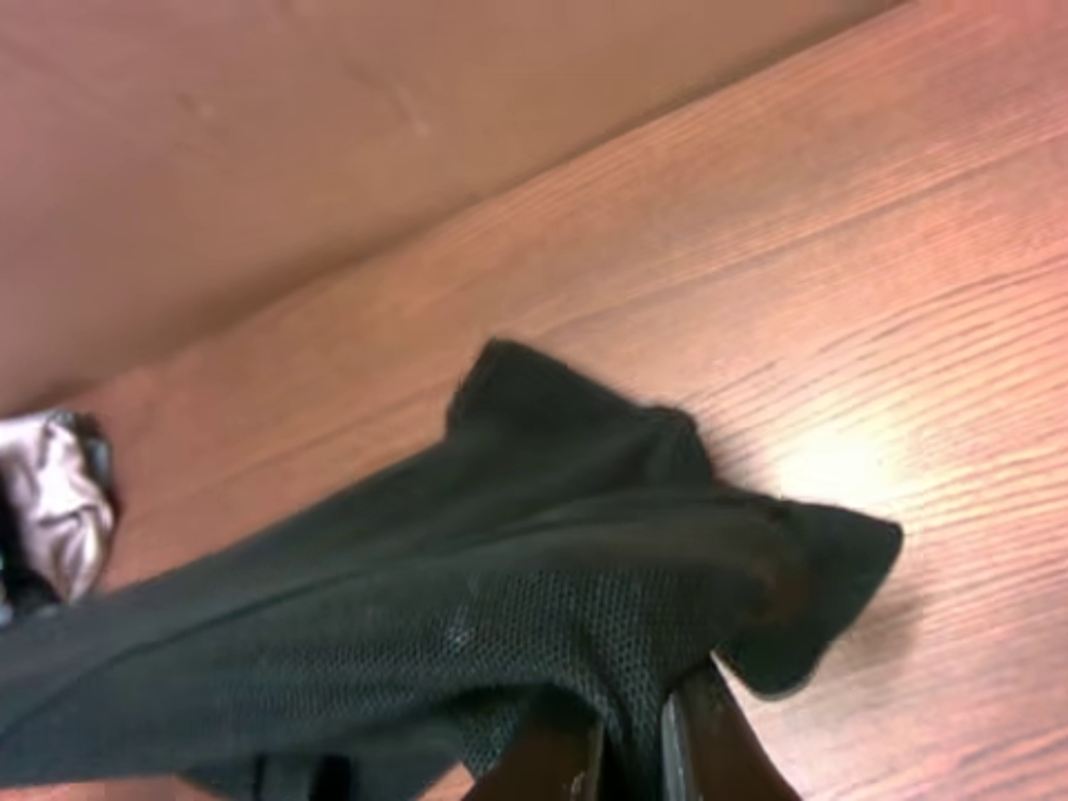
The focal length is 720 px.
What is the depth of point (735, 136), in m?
0.611
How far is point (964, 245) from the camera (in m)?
0.524
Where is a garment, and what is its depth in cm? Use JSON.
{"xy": [47, 452], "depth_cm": 68.9}
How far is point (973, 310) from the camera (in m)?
0.509
